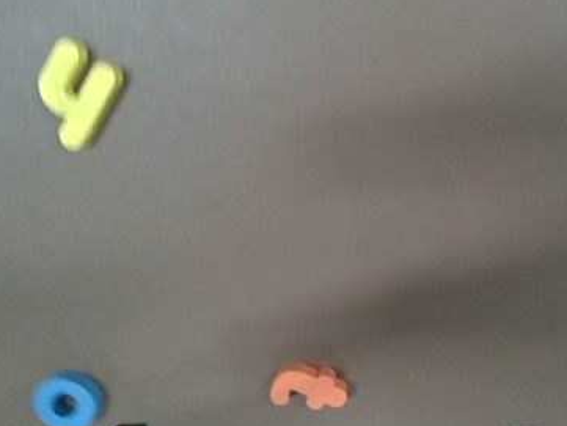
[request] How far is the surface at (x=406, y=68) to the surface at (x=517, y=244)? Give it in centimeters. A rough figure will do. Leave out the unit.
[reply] 8
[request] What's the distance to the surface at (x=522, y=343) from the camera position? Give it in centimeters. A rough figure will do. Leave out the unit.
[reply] 24
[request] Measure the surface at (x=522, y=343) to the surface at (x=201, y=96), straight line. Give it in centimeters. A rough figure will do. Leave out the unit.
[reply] 16
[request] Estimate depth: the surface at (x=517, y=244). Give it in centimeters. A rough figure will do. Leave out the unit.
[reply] 23
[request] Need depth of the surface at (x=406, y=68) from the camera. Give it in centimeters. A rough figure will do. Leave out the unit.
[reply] 22
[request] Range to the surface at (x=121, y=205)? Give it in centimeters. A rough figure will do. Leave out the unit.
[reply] 25
